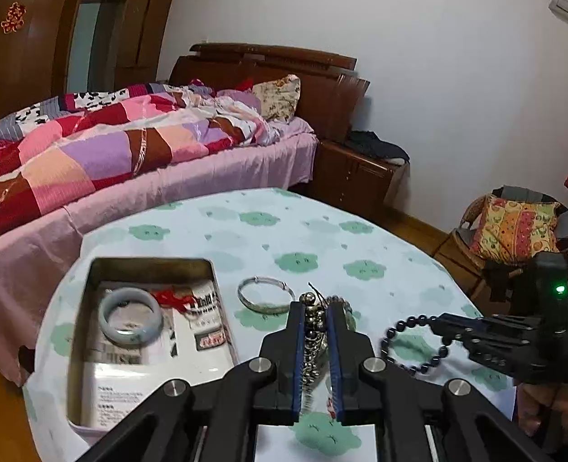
The spot at pixel (410, 322) closer than the cushioned chair at (514, 234)? Write 1 for yes and 0 for no. -> 1
Quick check: how far is the spot at pixel (326, 46) from the bed at (129, 153) (inches)? A rough figure will do. -> 67 inches
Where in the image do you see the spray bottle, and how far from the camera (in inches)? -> not in view
What's the camera depth reading for the spot at pixel (337, 116) (inches)? A rough figure will do. -> 68 inches
Please compute the straight-line distance between the spot at pixel (513, 188) and the spot at pixel (229, 175). Use inches. A rough figure will do. -> 55 inches
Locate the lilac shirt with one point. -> can't see any lilac shirt
